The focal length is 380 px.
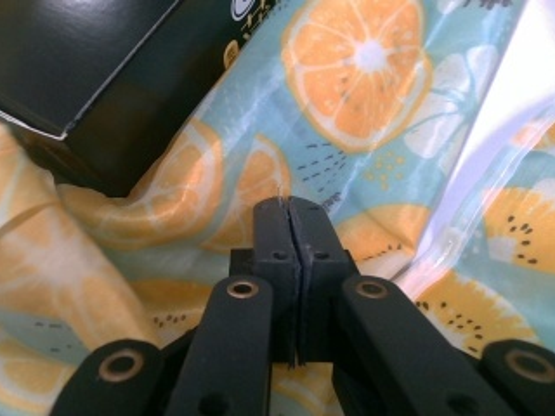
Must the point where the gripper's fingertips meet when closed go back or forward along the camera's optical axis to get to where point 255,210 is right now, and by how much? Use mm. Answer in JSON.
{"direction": "back", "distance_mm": 22}

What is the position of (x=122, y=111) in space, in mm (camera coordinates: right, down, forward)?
(-37, -23, 86)

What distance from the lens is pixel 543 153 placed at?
115 millimetres

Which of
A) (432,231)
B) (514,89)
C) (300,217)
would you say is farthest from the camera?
(514,89)

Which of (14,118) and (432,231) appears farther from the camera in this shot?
(432,231)

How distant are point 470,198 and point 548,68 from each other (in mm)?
64

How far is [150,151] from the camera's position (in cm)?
10.4

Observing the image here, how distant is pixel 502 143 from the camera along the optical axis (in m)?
0.128

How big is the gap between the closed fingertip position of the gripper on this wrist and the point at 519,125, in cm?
8.9

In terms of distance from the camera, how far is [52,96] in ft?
0.255

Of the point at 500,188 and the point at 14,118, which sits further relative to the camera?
the point at 500,188

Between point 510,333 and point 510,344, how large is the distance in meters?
0.042

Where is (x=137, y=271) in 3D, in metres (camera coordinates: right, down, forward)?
(-0.034, 0.015, 0.088)

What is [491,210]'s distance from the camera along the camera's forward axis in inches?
4.49

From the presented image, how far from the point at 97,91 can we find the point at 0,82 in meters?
0.024

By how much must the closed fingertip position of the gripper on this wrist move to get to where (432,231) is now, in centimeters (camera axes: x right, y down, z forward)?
(4.6, -0.1, 0.1)

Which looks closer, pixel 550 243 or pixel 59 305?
pixel 59 305

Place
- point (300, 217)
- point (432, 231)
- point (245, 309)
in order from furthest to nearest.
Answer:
point (432, 231) → point (300, 217) → point (245, 309)

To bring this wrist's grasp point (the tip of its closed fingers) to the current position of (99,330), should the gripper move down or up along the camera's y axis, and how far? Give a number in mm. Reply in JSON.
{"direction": "down", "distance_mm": 17}

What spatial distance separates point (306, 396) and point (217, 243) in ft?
0.129

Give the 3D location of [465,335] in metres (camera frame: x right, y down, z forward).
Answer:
(0.046, 0.032, 0.097)

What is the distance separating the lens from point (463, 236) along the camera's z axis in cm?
11.4

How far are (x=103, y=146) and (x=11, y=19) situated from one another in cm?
3.8

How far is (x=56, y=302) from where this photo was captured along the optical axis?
0.073 meters

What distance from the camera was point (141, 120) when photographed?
9.4cm

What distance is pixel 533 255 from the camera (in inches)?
4.09
